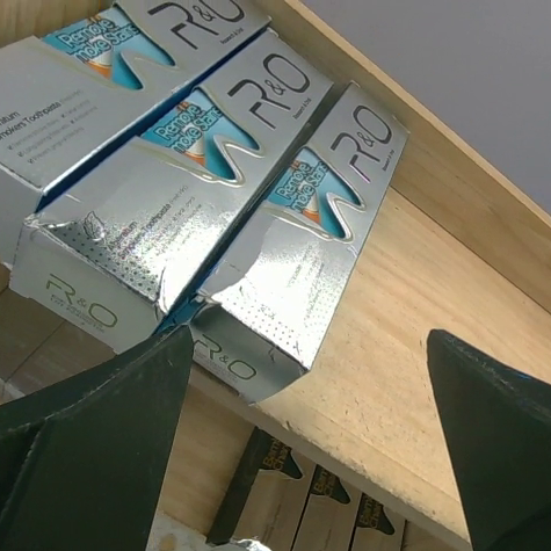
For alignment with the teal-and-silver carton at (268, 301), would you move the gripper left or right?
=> From what I can see, left.
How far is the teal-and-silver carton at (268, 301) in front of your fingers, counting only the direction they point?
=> About 13mm along the axis.
